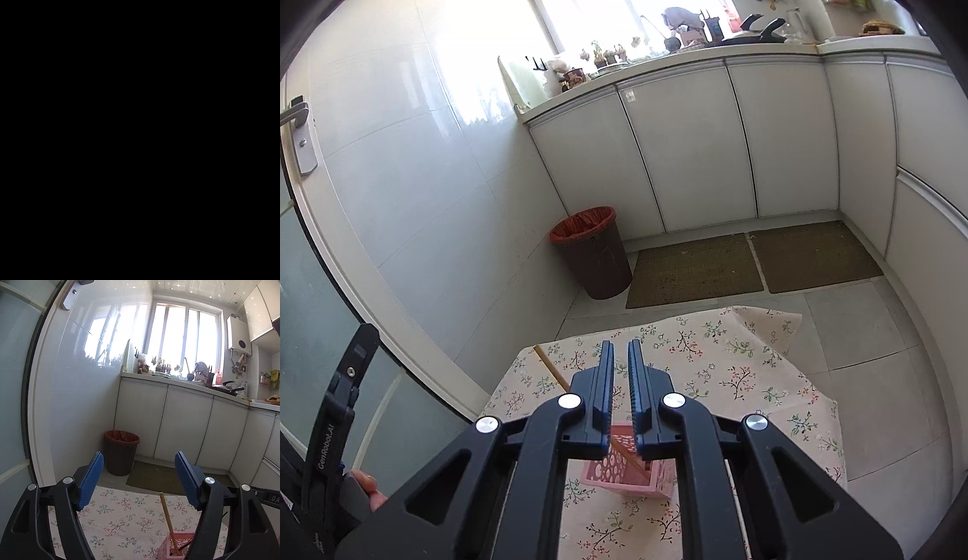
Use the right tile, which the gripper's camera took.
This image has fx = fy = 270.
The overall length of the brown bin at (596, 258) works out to 37.3 cm.
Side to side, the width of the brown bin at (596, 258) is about 23.5 cm.
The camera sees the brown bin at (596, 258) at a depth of 93.4 cm.
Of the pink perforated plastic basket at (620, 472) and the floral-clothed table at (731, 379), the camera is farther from the floral-clothed table.
